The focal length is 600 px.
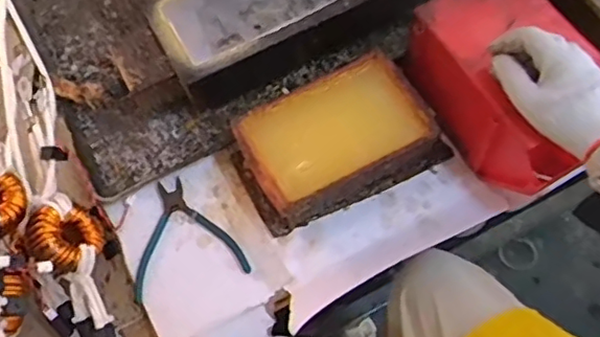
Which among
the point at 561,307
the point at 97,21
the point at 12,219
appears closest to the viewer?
the point at 12,219

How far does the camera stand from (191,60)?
689 millimetres

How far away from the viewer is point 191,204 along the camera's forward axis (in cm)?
69.9

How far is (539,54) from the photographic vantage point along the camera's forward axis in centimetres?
55.8

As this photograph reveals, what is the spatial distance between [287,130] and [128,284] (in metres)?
0.250

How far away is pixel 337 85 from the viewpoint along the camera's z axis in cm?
68.2

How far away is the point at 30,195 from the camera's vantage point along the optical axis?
0.661 metres

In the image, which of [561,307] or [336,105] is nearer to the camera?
[336,105]

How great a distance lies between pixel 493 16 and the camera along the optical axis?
0.653m

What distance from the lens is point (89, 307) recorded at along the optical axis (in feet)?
2.014

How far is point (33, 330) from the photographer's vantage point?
2.207 feet

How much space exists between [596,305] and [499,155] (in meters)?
1.084

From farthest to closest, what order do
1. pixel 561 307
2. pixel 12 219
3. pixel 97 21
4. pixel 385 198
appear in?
pixel 561 307 → pixel 97 21 → pixel 385 198 → pixel 12 219

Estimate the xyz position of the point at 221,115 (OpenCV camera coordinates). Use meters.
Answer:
(-0.099, -0.066, 0.745)

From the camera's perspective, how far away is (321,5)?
0.712 meters

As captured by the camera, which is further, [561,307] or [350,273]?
[561,307]

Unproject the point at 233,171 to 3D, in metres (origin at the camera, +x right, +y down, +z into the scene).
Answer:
(-0.079, 0.003, 0.706)

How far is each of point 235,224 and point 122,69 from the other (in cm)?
22.9

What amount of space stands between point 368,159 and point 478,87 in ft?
0.456

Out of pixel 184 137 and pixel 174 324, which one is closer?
pixel 174 324

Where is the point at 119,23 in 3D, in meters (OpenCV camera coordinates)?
(-0.249, -0.200, 0.821)

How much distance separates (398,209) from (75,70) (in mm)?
463

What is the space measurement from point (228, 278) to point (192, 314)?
0.175ft
